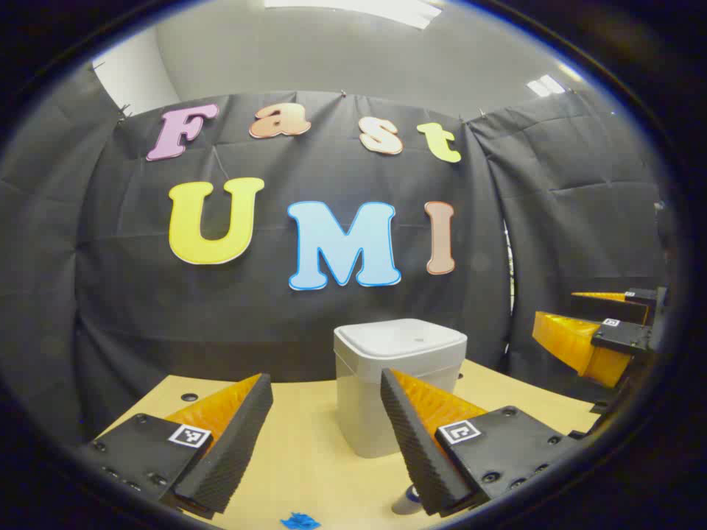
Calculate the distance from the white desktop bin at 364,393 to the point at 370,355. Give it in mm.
about 78 mm
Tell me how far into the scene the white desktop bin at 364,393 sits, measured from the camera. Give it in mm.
about 338 mm
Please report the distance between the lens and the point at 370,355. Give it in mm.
about 356 mm
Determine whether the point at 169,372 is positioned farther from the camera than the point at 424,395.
yes
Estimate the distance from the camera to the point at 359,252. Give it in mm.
about 868 mm
